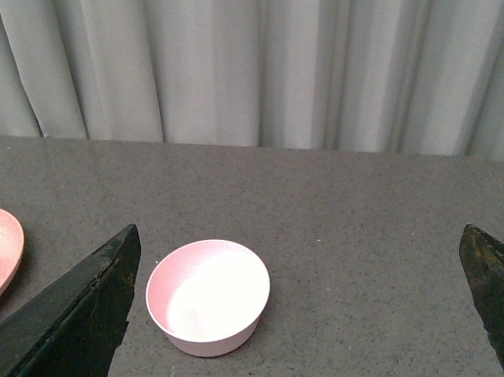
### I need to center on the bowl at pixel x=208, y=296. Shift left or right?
Left, judging by the image.

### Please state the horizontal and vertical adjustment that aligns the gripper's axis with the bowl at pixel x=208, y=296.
You'd move 66 millimeters to the left and 290 millimeters down.

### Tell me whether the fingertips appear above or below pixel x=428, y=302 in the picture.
In the picture, the fingertips are above pixel x=428, y=302.

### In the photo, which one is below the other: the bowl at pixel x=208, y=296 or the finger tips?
In the photo, the bowl at pixel x=208, y=296 is below the finger tips.

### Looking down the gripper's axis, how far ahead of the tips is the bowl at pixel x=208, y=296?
That'd be 215 millimeters.

